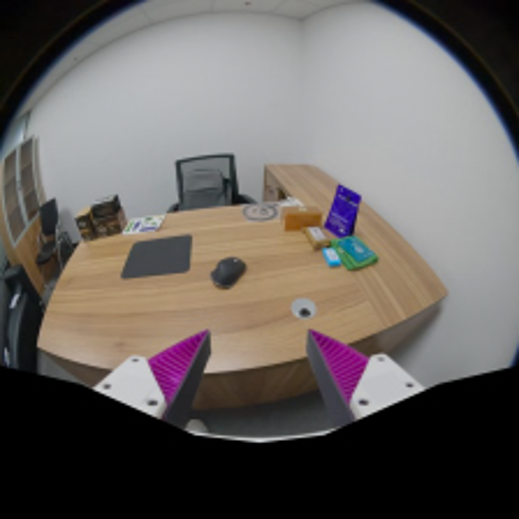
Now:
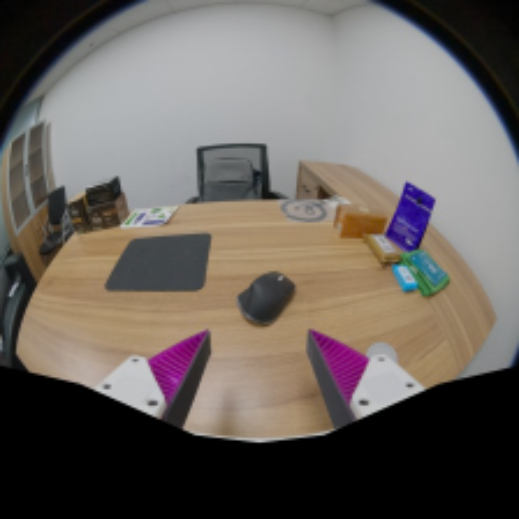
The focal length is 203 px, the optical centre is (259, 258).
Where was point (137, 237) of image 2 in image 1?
[138, 240]
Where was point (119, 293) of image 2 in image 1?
[132, 279]
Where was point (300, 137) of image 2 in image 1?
[266, 142]
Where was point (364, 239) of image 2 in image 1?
[303, 231]
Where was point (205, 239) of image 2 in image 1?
[188, 239]
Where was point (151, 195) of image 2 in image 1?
[136, 202]
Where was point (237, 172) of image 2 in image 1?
[210, 181]
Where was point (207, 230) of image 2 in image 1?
[189, 232]
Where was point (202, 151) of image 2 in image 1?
[180, 164]
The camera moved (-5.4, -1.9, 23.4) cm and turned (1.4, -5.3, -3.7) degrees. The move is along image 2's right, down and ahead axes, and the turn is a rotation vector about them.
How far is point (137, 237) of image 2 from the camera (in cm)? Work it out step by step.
Match in image 1: (138, 240)
Lens distortion: too large to triangulate
Depth by eye ≈ 53.6 cm
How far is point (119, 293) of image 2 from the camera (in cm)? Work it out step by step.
Match in image 1: (132, 279)
Lens distortion: too large to triangulate
Depth by eye ≈ 36.3 cm
